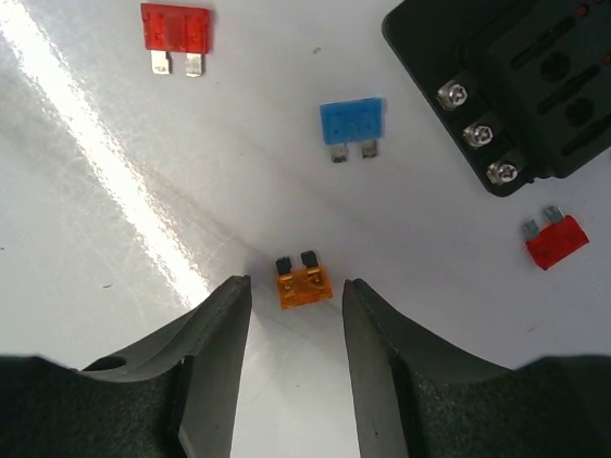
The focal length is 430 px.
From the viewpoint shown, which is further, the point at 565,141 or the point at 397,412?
the point at 565,141

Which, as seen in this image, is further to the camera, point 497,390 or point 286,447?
point 286,447

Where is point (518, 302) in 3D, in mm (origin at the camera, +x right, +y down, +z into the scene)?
(81, 28, 162)

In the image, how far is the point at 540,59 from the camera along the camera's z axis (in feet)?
0.374

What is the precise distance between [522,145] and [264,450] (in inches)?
6.15

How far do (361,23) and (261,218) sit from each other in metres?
0.069

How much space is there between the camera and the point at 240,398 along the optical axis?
0.172m

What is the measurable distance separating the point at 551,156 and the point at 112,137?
5.27 inches

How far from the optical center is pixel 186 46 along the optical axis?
125mm

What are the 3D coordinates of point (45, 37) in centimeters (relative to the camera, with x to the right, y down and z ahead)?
(-7.7, -5.7, 12.6)

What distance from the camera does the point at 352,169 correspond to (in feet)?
0.468

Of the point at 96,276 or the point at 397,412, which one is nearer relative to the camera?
the point at 397,412

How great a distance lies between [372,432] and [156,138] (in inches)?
4.18

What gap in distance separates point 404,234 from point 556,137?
55mm

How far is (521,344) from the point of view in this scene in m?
0.169

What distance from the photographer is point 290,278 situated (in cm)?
15.1

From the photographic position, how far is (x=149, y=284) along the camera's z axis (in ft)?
0.504

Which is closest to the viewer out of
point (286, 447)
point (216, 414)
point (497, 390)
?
point (497, 390)

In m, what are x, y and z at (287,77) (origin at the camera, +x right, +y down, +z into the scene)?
(-0.006, -0.047, 0.132)

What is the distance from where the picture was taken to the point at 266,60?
130 mm

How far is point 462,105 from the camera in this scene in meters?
0.131

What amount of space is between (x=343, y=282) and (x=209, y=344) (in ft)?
0.257

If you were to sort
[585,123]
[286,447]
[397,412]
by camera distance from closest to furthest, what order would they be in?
[397,412]
[585,123]
[286,447]
